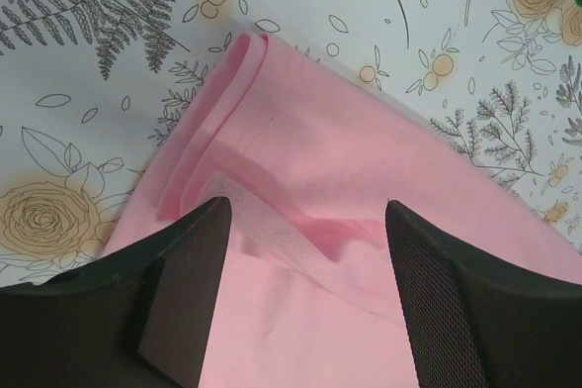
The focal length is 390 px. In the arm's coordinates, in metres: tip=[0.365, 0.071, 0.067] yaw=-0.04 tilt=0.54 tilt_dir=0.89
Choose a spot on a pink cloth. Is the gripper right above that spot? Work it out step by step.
Pink cloth: at (308, 154)
Spot straight below the gripper: (275, 161)
Gap right in the picture ≈ 0.016 m
Gap up in the picture ≈ 0.002 m
Picture right, in the arm's axes = (cos(yaw), sin(yaw)) = (cos(-0.04), sin(-0.04)) = (0.999, -0.040)
Picture up, in the arm's axes = (-sin(yaw), cos(yaw)) = (0.040, 0.999)
Move = gap right · picture right + gap up · picture up = 0.016 · (0.999, -0.040) + 0.002 · (0.040, 0.999) = (0.016, 0.001) m
Goal = tip + move = (0.365, 0.071) + (0.016, 0.001) = (0.381, 0.072) m
Length of the move = √(0.016² + 0.001²) = 0.016 m
Lined up (within 0.02 m)? 0.016 < 0.02, so yes
